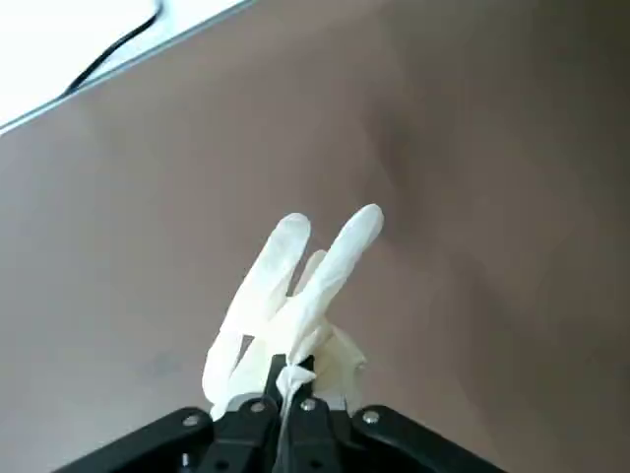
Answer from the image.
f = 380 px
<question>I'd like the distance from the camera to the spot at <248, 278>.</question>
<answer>Around 6.8 in.</answer>
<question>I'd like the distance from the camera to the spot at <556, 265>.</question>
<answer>Around 14.8 in.</answer>
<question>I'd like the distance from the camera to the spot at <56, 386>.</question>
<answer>Around 13.7 in.</answer>
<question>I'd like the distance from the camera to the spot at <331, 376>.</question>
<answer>Around 5.6 in.</answer>
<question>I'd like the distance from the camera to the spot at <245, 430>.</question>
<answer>Around 3.8 in.</answer>
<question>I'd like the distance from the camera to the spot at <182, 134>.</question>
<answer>Around 14.0 in.</answer>
